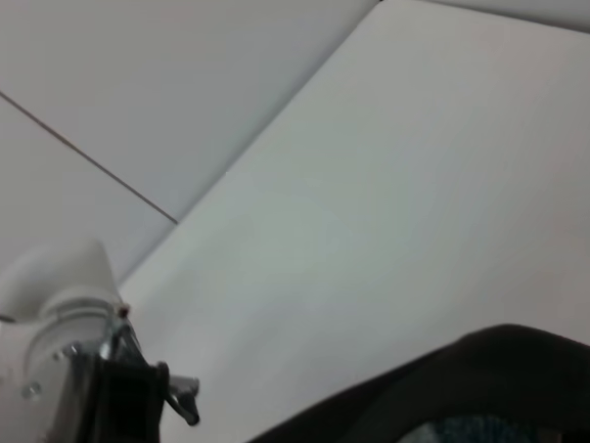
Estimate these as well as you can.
<question>How far does the camera sit from the surface at <503, 219>?
A) 11.0 inches B) 19.4 inches C) 34.4 inches</question>
<answer>B)</answer>
<question>How far away does the surface at <237, 84> sit from the point where this was shot?
A) 65.5 inches B) 30.4 inches</question>
<answer>B)</answer>
<question>Let me know the depth of the surface at <168, 175>.
A) 30.7 inches B) 11.6 inches C) 7.1 inches D) 18.9 inches</question>
<answer>A)</answer>
<question>What's the z-distance of the surface at <191, 52> from the camera?
A) 9.0 inches B) 13.3 inches C) 28.7 inches D) 19.5 inches</question>
<answer>C)</answer>
